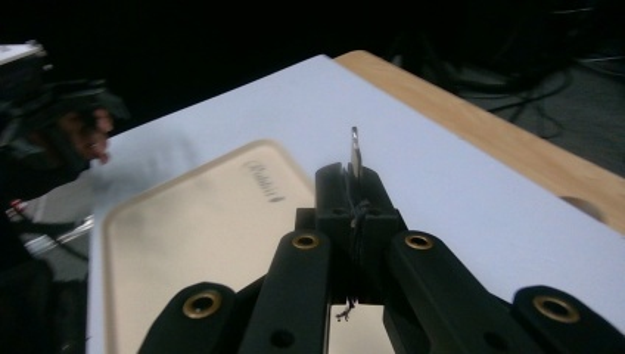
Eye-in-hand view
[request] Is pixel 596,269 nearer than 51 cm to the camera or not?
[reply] yes
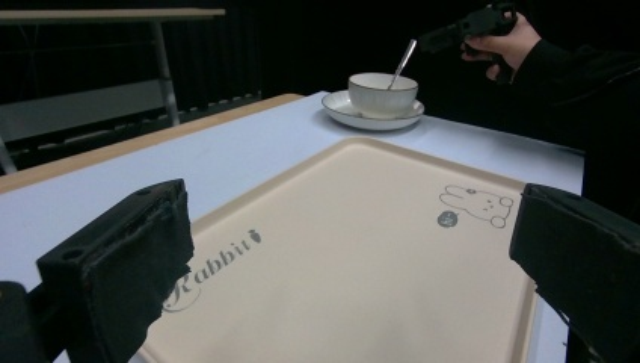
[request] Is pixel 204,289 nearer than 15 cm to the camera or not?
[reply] no
